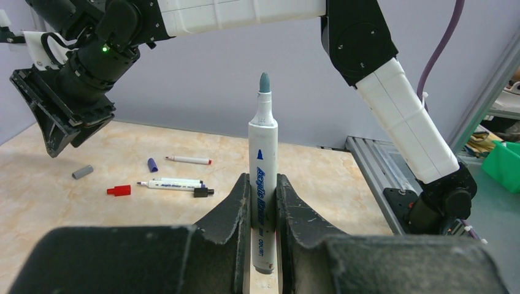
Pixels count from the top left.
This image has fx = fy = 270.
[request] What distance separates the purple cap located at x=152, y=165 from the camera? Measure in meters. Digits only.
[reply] 0.48
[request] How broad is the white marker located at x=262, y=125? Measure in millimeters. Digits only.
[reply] 12
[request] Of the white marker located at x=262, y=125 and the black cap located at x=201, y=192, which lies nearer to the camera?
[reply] white marker
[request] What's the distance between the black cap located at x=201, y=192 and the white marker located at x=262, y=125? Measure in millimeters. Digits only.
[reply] 361
